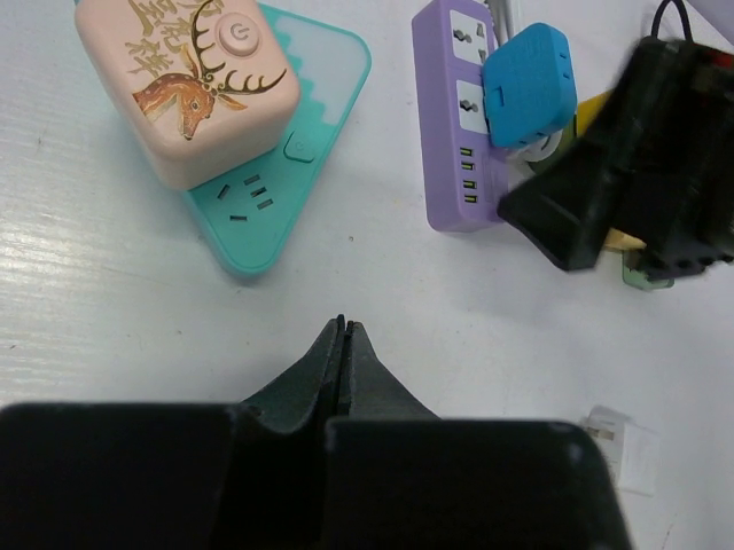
In the actual world, the spot at pixel (x=592, y=183) is how far from the spot at pixel (x=148, y=346)? Use a full sentence.

In the real scene, the spot at pixel (x=592, y=183) and the spot at pixel (x=148, y=346) are separated by 224 millimeters, point to point.

In the actual world, the spot at pixel (x=221, y=316) is how far from the spot at pixel (x=181, y=322)? Use a full sentence.

In the real scene, the spot at pixel (x=221, y=316) and the spot at pixel (x=181, y=322) are separated by 20 millimeters, point to point.

In the actual world, the spot at pixel (x=337, y=277) is how far from the spot at pixel (x=33, y=258)? Use a full sentence.

In the real scene, the spot at pixel (x=337, y=277) and the spot at pixel (x=33, y=258) are separated by 147 millimeters, point to point.

Find the depth of the spot at pixel (x=33, y=258). Use a full sentence.

In this image, the depth of the spot at pixel (x=33, y=258) is roughly 190 millimeters.

Estimate depth: the spot at pixel (x=181, y=322). Use a full sentence.

The spot at pixel (x=181, y=322) sits 218 millimeters from the camera.

In this image, is the spot at pixel (x=337, y=277) over 100 millimeters away from the camera?

Yes

Depth estimate for the spot at pixel (x=148, y=241), please. Use a full sentence.

In camera coordinates, the spot at pixel (x=148, y=241) has a depth of 214 millimeters.

